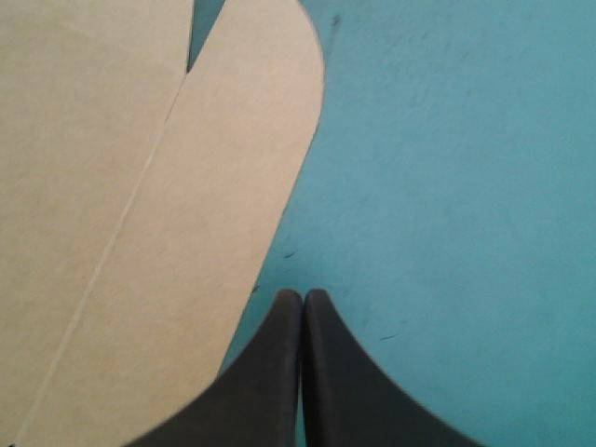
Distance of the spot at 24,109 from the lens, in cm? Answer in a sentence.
The spot at 24,109 sits 32.6 centimetres from the camera.
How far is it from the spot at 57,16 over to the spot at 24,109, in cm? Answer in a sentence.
From the spot at 57,16 to the spot at 24,109 it is 7.4 centimetres.
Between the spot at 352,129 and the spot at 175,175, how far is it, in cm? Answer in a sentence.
The spot at 175,175 and the spot at 352,129 are 13.2 centimetres apart.
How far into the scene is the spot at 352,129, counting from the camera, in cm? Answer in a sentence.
In camera coordinates, the spot at 352,129 has a depth of 33.8 centimetres.
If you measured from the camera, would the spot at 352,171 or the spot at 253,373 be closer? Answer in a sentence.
When the spot at 352,171 and the spot at 253,373 are compared by distance to the camera, the closer is the spot at 253,373.
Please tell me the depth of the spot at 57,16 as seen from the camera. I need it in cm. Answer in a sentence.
The camera sees the spot at 57,16 at a depth of 33.9 centimetres.
